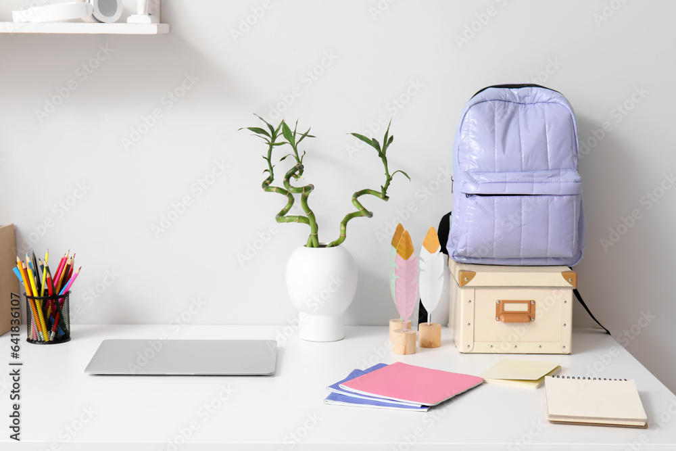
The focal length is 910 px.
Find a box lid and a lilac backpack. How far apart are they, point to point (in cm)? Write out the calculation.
Box lid: pixel (512, 276), depth ≈ 172.2 cm
Lilac backpack: pixel (517, 179), depth ≈ 174.0 cm
Difference across the image ≈ 18.5 cm
Depth difference = 174.0 - 172.2 = 1.8 cm
Distance = √(difference across the image² + depth difference²) = √(18.5² + 1.8²) = 18.6 cm
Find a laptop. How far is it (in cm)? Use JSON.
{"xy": [183, 357], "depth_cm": 169.4}
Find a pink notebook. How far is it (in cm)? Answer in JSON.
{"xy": [412, 383], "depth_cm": 156.0}
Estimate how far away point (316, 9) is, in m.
1.859
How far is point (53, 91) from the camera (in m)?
1.873
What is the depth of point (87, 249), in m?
1.917
